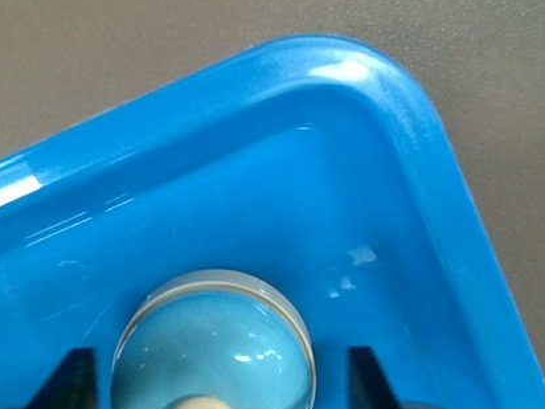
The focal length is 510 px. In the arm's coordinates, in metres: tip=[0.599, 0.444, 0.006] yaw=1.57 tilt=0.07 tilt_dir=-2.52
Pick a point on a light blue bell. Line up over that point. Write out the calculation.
Light blue bell: pixel (225, 320)
Going straight down, the gripper lands at: (220, 363)
Offset right in the image ≈ 0.004 m
Offset up in the image ≈ 0.022 m
Image right, in the arm's axes = (cos(yaw), sin(yaw)) = (cos(1.57), sin(1.57)) = (0.001, 1.000)
Image up, in the arm's axes = (-sin(yaw), cos(yaw)) = (-1.000, 0.001)
Move = offset right * image right + offset up * image up = 0.004 * (0.001, 1.000) + 0.022 * (-1.000, 0.001) = (-0.022, 0.004) m
Goal = tip + move = (0.599, 0.444) + (-0.022, 0.004) = (0.577, 0.448) m
Length of the move = sqrt((-0.022)^2 + 0.004^2) = 0.022 m
Already lined up (within 0.02 m)? 0.022 >= 0.02, so no
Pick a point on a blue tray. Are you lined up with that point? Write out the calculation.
Blue tray: pixel (423, 162)
Going straight down, the gripper lands at: (220, 363)
Offset right in the image ≈ 0.057 m
Offset up in the image ≈ 0.065 m
Image right, in the arm's axes = (cos(yaw), sin(yaw)) = (cos(1.57), sin(1.57)) = (0.001, 1.000)
Image up, in the arm's axes = (-sin(yaw), cos(yaw)) = (-1.000, 0.001)
Move = offset right * image right + offset up * image up = 0.057 * (0.001, 1.000) + 0.065 * (-1.000, 0.001) = (-0.065, 0.057) m
Goal = tip + move = (0.599, 0.444) + (-0.065, 0.057) = (0.534, 0.501) m
Length of the move = sqrt((-0.065)^2 + 0.057^2) = 0.086 m
Lined up (within 0.02 m)? 0.086 >= 0.02, so no
